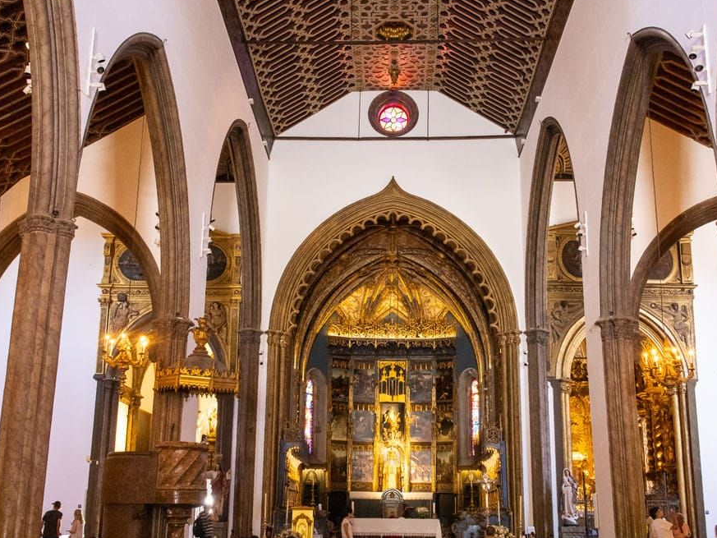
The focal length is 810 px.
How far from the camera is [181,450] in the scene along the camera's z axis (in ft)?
30.8

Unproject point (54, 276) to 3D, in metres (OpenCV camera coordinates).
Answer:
(-2.68, 0.07, 7.23)

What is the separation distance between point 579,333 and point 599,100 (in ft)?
22.5

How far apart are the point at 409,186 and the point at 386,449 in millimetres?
10383

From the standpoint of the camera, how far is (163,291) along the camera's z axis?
35.7 ft

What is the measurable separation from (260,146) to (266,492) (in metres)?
7.14

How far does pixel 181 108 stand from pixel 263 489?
333 inches

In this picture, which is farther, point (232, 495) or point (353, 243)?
point (353, 243)

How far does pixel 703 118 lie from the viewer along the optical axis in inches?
514

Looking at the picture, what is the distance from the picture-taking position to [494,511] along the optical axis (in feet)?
58.1

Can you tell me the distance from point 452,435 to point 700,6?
62.1 ft

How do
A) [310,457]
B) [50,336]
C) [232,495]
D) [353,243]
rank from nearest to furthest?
[50,336] < [232,495] < [353,243] < [310,457]

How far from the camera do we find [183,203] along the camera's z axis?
11.1m

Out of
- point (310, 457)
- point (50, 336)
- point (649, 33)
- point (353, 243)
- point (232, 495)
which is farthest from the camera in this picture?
point (310, 457)

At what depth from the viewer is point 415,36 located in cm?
1621

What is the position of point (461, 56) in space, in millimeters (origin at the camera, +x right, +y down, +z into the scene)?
(2083, -4259, 16587)

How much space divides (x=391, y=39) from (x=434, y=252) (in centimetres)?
557

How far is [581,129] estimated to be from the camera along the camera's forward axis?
12728mm

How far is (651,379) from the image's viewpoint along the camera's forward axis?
55.3 feet

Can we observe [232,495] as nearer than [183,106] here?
No

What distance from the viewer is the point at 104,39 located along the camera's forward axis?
853 cm

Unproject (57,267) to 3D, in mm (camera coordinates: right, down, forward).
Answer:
(-2668, -9, 7282)
